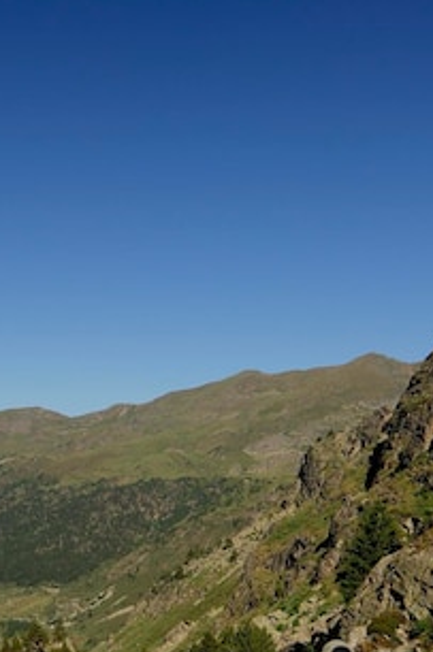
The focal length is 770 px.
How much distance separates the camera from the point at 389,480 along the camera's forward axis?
224 ft

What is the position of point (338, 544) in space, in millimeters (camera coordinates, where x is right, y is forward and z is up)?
(10063, 64801, -18509)

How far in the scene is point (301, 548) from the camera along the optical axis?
7829 cm

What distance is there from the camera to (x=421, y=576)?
32.7 meters

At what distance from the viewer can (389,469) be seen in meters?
73.4

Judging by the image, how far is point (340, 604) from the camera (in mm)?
51721

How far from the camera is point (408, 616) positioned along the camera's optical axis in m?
30.0

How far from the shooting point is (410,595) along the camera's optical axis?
3211 cm

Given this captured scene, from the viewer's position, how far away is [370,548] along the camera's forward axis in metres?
49.9

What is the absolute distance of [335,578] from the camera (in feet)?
186
